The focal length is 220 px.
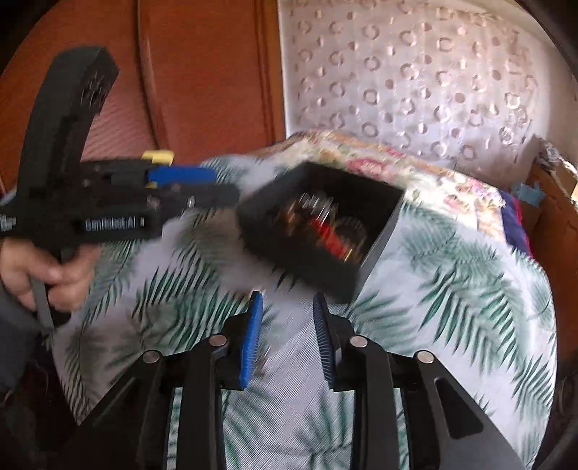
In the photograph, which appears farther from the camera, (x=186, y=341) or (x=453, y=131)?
(x=453, y=131)

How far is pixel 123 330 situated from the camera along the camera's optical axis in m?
0.17

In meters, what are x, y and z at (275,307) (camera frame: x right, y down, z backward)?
(-0.011, 0.054, -0.186)

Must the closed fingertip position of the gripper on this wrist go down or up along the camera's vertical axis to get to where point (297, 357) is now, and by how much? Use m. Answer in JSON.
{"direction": "down", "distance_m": 0.049}

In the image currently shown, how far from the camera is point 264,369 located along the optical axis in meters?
0.15

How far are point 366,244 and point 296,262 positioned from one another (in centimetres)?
8.5

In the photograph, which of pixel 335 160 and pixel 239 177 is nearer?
pixel 239 177

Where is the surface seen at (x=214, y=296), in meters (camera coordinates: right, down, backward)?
(-0.069, 0.049, -0.198)

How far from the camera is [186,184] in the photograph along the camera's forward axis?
0.407ft

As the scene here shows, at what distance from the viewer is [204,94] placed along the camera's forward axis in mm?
803

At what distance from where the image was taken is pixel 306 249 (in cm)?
16.6

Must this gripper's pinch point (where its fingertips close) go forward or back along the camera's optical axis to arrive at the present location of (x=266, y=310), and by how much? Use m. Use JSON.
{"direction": "forward", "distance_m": 0.056}

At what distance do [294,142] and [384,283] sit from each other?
3.770ft

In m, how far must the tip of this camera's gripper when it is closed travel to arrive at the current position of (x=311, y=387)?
0.07

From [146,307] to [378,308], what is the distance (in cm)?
22.4

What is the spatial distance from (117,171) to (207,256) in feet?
0.45

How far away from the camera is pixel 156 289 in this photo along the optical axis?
0.20 metres

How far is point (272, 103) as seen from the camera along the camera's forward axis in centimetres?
117.9

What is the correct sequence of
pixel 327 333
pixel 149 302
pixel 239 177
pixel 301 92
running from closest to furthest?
pixel 327 333
pixel 149 302
pixel 239 177
pixel 301 92

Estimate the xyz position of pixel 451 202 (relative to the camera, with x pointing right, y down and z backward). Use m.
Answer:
(0.722, -0.182, -0.775)

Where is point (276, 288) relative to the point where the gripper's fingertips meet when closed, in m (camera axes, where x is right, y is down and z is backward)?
(-0.012, 0.004, -0.072)

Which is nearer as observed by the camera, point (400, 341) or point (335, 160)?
point (400, 341)

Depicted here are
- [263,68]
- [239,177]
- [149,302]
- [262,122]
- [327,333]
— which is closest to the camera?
[327,333]

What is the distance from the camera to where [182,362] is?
0.223 feet

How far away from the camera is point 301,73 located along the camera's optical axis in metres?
1.70

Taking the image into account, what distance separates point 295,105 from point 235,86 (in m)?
1.27

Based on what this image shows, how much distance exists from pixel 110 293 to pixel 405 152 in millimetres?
2143
